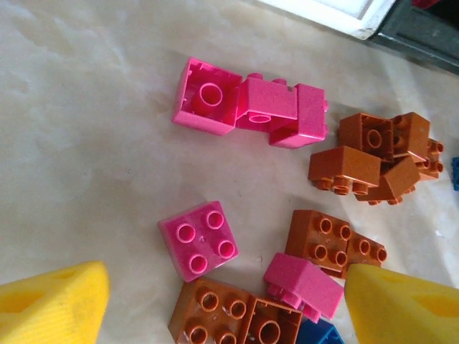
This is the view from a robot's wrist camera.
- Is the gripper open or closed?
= The gripper is open, with a wide gap between its two fingers.
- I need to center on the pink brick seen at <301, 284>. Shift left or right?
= right
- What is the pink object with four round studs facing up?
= It is a toy building brick.
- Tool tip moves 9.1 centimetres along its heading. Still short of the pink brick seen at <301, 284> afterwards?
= no
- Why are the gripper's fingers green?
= The gripper's fingers are not green; they are yellow.
